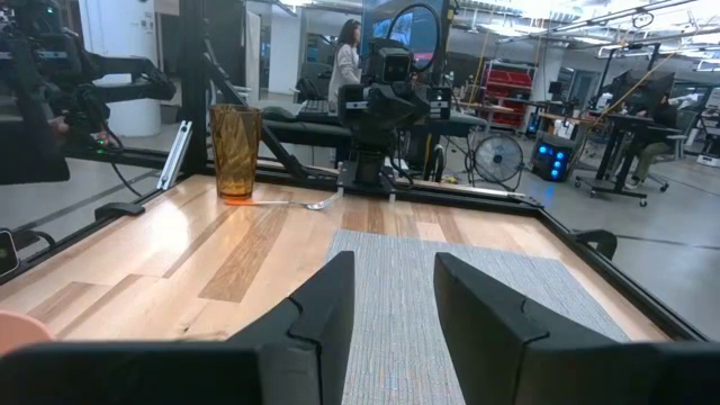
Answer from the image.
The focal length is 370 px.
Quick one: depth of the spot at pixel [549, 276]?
Its depth is about 20.3 in.
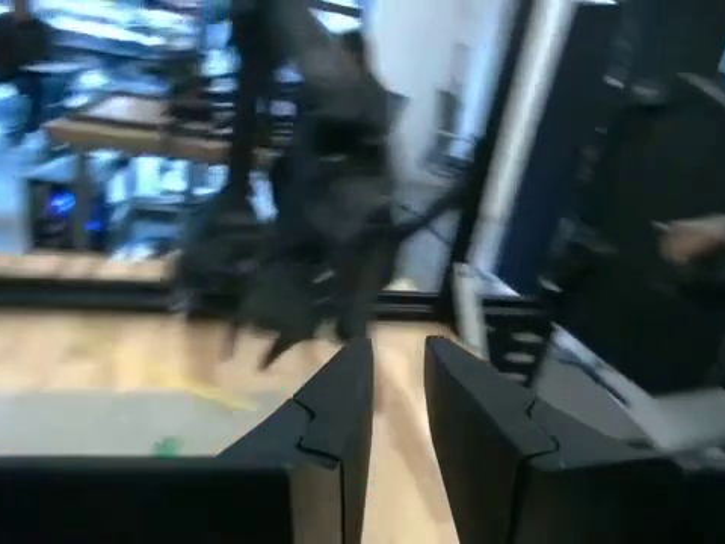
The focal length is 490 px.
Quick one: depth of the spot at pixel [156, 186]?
Its depth is about 120.8 in.
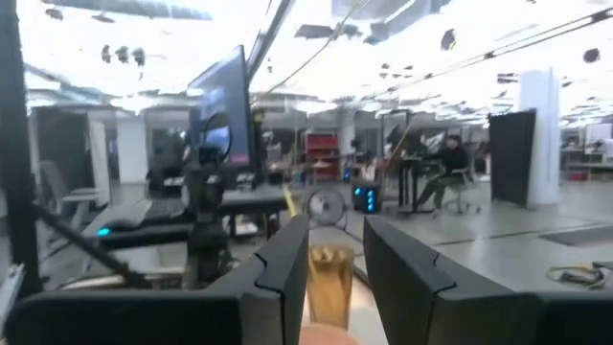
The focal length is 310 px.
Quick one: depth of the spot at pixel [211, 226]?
Its depth is about 28.8 in.
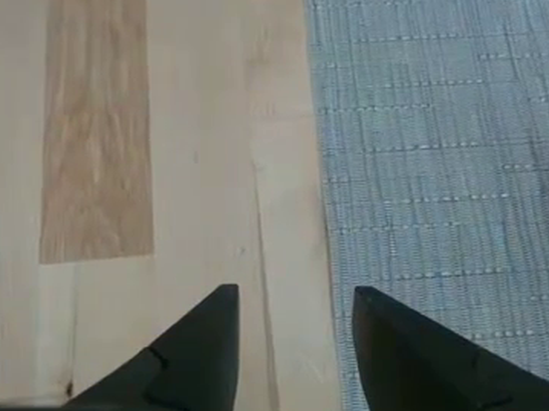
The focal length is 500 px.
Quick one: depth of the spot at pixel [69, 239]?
Its depth is about 7.0 in.
